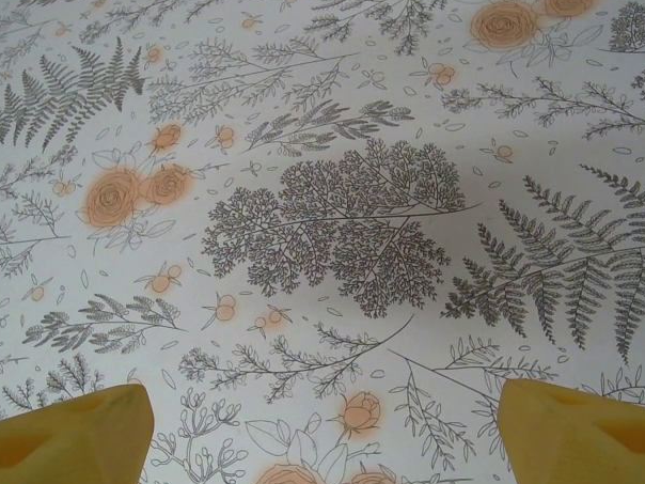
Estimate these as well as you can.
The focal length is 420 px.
Taking depth into account, what's the distance between point x=284, y=260 and point x=77, y=327? Reply in plain English.
Answer: Best guess: 13.7 cm.
Which one's nearer, point x=561, y=414 or point x=469, y=253? Reply in plain English.
Answer: It looks like point x=561, y=414 is nearer.
Need depth of point x=459, y=189 from the camera. Reply in plain English.
Answer: The camera is 23.4 cm from point x=459, y=189.
camera distance: point x=151, y=225 less than point x=316, y=391? True or false?
Answer: False.
